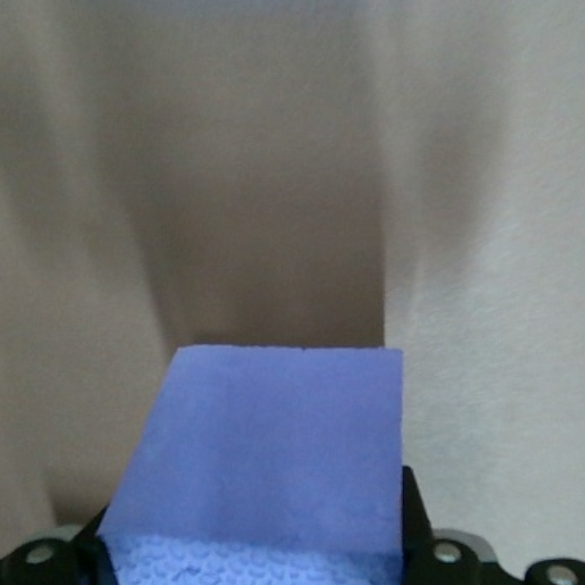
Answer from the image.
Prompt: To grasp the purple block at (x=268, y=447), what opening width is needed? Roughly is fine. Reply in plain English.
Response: The physical width of the purple block at (x=268, y=447) comes out to 6 cm.

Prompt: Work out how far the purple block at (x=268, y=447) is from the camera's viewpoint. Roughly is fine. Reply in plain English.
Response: The distance from the camera to the purple block at (x=268, y=447) is 13 cm.

